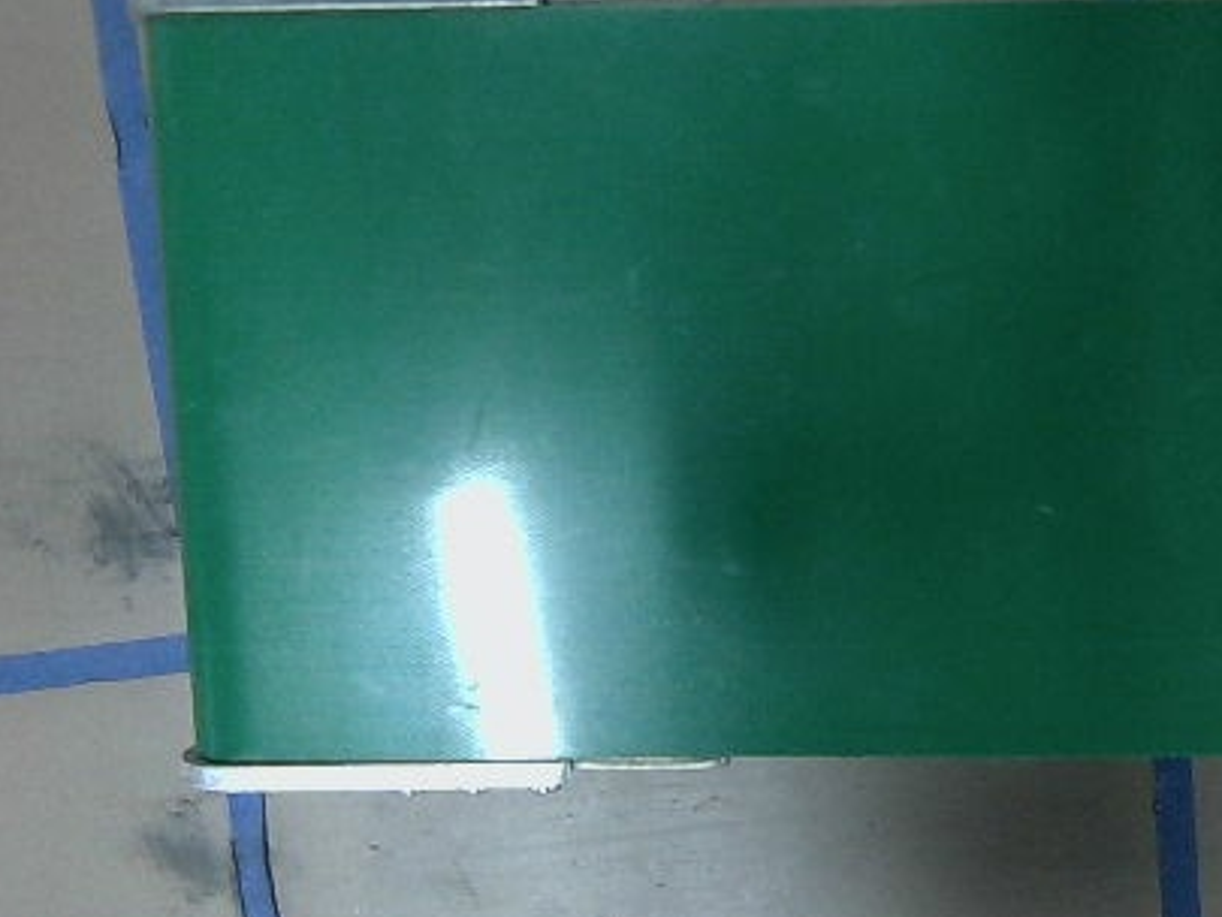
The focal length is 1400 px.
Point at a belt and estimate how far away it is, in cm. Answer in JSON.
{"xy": [927, 381], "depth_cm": 27.9}
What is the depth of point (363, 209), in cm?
27.5
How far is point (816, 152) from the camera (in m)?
0.273
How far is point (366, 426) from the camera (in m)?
0.281
